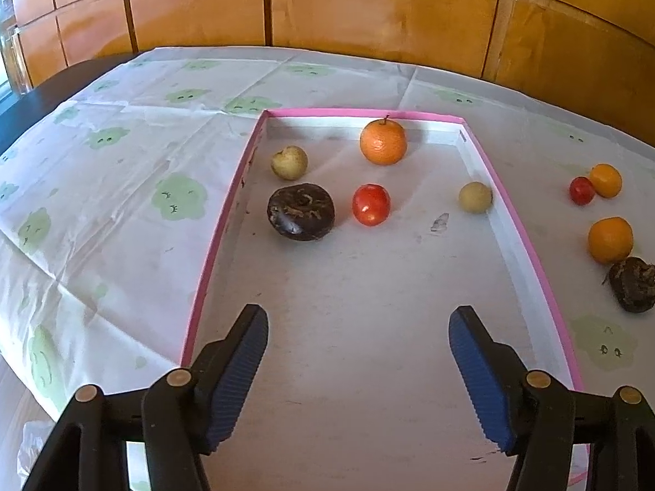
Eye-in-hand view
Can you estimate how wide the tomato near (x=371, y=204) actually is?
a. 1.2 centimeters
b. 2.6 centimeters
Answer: b
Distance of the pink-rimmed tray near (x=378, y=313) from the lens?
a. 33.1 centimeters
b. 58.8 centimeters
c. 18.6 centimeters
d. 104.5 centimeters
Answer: c
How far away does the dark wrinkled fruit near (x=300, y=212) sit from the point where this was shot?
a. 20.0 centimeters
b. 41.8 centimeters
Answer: a
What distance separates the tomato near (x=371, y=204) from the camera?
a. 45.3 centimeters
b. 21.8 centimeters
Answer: b
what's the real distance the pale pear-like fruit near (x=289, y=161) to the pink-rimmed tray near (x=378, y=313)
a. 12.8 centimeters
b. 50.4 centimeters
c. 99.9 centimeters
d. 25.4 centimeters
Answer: a
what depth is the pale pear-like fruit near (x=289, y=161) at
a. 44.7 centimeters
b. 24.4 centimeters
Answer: b
